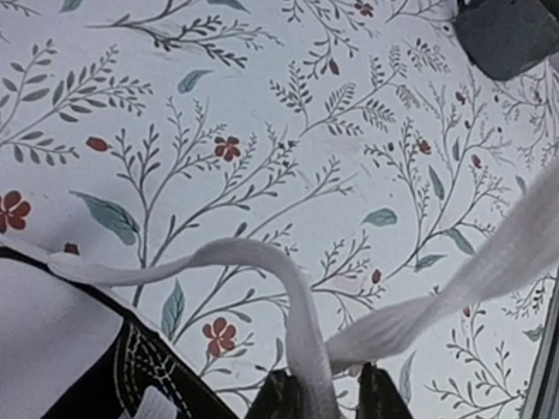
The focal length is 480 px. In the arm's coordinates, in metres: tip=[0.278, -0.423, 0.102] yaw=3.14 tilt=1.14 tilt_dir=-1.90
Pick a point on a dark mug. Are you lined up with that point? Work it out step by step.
Dark mug: pixel (518, 20)
Where the gripper would land if it went straight down: (214, 397)
Error right in the image ≈ 0.213 m
Error up in the image ≈ 0.284 m
Image right, in the arm's axes = (cos(yaw), sin(yaw)) = (cos(3.14), sin(3.14)) = (-1.000, 0.002)
Image up, in the arm's axes = (-sin(yaw), cos(yaw)) = (-0.002, -1.000)
Move = error right * image right + error up * image up = 0.213 * (-1.000, 0.002) + 0.284 * (-0.002, -1.000) = (-0.214, -0.284) m
New position = tip + move = (0.278, -0.423) + (-0.214, -0.284) = (0.064, -0.707) m
Length of the move = sqrt((-0.214)^2 + (-0.284)^2) = 0.356 m
Lined up (within 0.02 m)? 0.356 >= 0.02, so no
